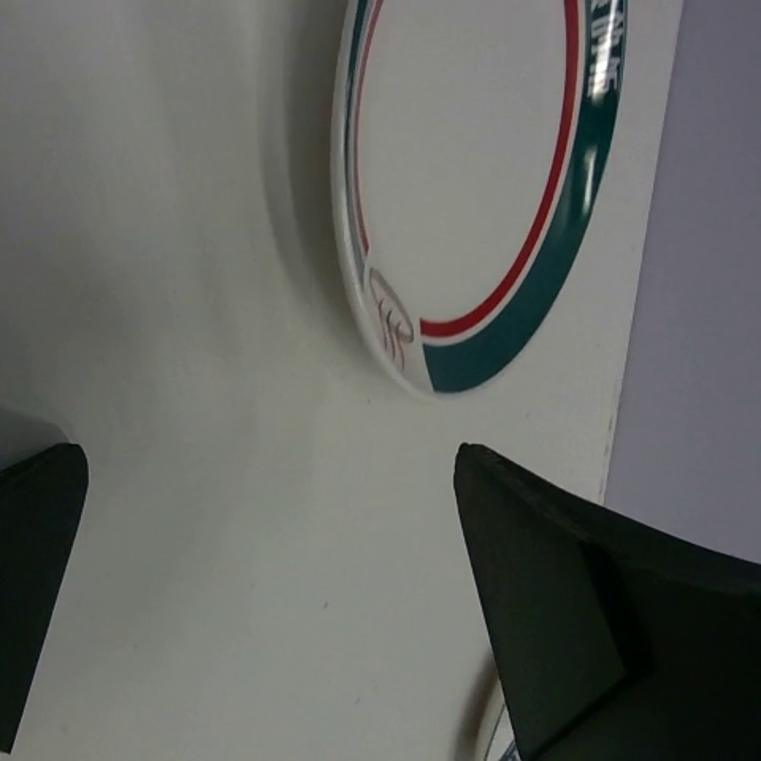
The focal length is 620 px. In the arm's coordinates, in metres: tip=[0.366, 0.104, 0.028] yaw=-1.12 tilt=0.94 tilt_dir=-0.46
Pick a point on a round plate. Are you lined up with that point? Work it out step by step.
Round plate: pixel (474, 110)
Spot straight below the gripper: (171, 415)
Error right in the image: about 0.152 m
Error up in the image: about 0.084 m
Image right, in the arm's axes = (cos(yaw), sin(yaw)) = (cos(-1.12), sin(-1.12)) = (0.436, -0.900)
Image up, in the arm's axes = (-sin(yaw), cos(yaw)) = (0.900, 0.436)
Move = error right * image right + error up * image up = 0.152 * (0.436, -0.900) + 0.084 * (0.900, 0.436) = (0.142, -0.100) m
Target = tip + move = (0.366, 0.104) + (0.142, -0.100) = (0.508, 0.004) m
Distance to move = sqrt(0.142^2 + (-0.100)^2) = 0.174 m
Lined up (within 0.02 m)? 0.174 >= 0.02, so no
